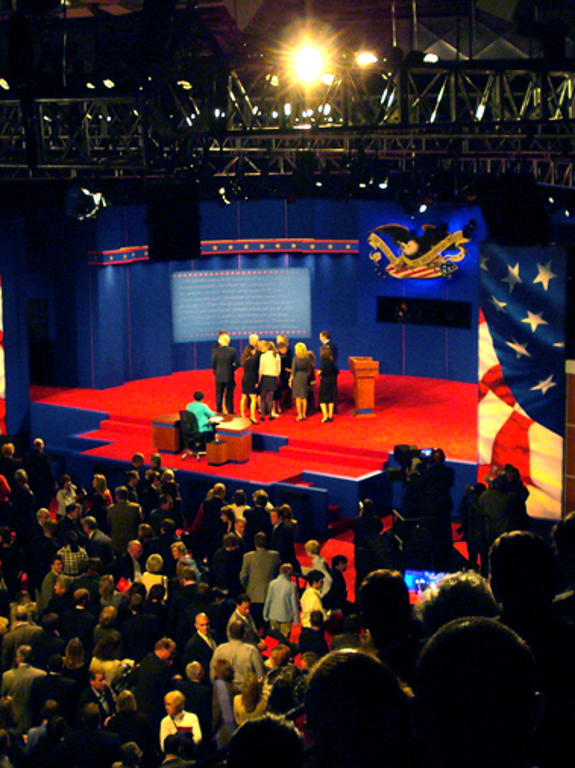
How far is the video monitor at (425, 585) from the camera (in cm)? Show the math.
Edges: (404, 574), (450, 574)
Actual size ~ 34.9 cm
Size in pixels = 450 - 404 = 46 px
Focal length ~ 1210 px
Distance from the camera = focal length * actual size / size in pixels = 1210 * 34.9 / 46 = 918.0 cm
